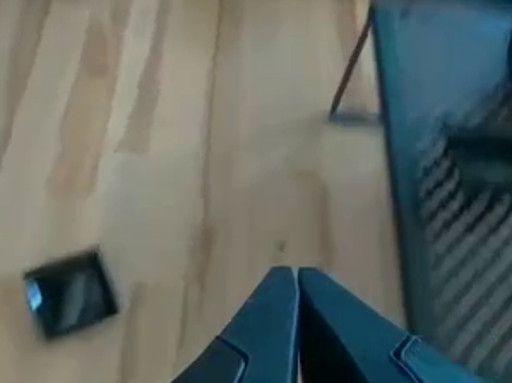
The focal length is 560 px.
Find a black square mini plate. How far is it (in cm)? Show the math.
Position in the image: (71, 291)
Edge pixels: (29, 308), (108, 281)
Size in the image = sqrt((108 - 29)**2 + (308 - 281)**2) = 83 px
Real size ~ 6.4 cm
Distance from the camera = focal length * real size / size in the image = 560 * 6.4 / 83 = 43.2 cm
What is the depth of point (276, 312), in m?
0.084
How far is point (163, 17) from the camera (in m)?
0.629
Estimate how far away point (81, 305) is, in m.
0.443
